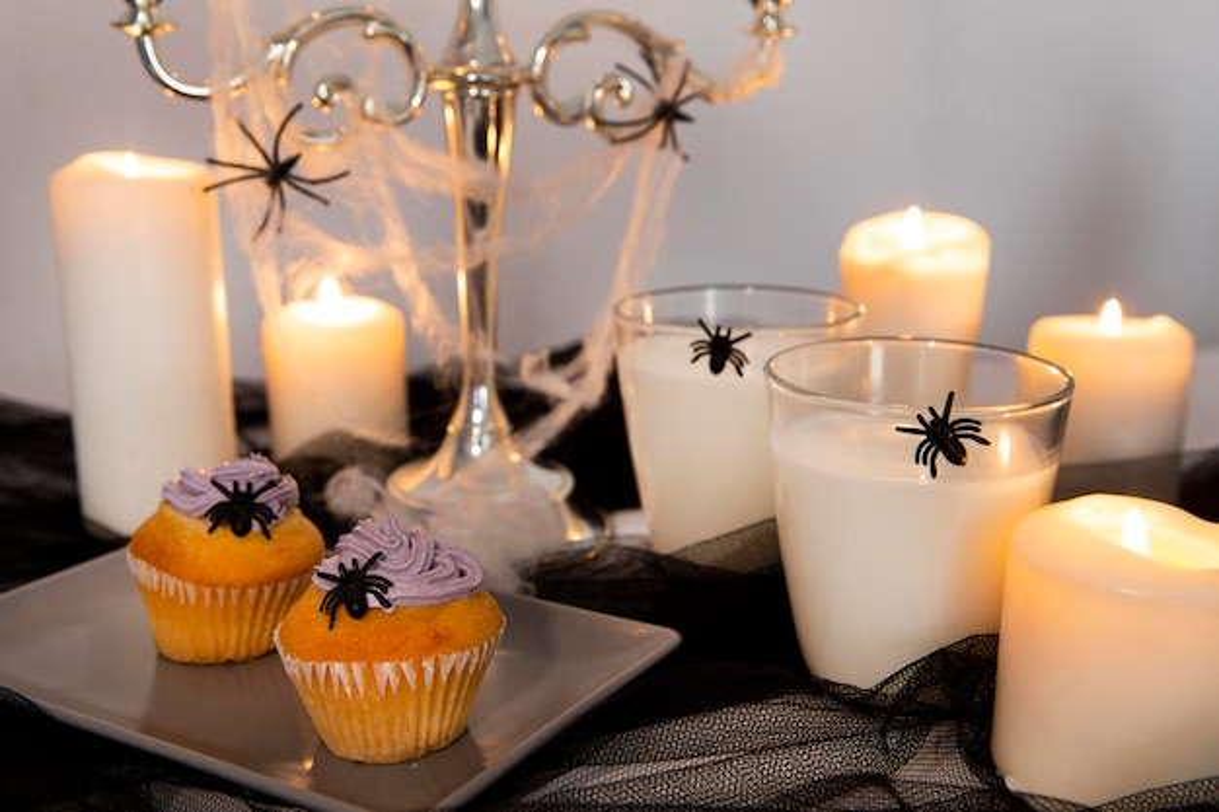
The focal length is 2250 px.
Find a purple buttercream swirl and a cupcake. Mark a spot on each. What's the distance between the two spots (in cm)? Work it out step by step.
Purple buttercream swirl: at (406, 563), depth: about 66.7 cm
Cupcake: at (390, 643), depth: about 66.1 cm
Difference in the image plane: about 2.3 cm
Depth difference = 66.7 - 66.1 = 0.6 cm
Total distance = sqrt(difference in the image plane^2 + depth difference^2) = sqrt(2.3^2 + 0.6^2) = 2.4 cm
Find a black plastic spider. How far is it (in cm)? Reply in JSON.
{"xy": [275, 174], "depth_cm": 81.8}
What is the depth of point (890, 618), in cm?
69.8
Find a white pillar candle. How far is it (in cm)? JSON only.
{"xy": [143, 328], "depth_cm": 85.0}
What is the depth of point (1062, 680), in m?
0.64
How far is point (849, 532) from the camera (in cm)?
69.2
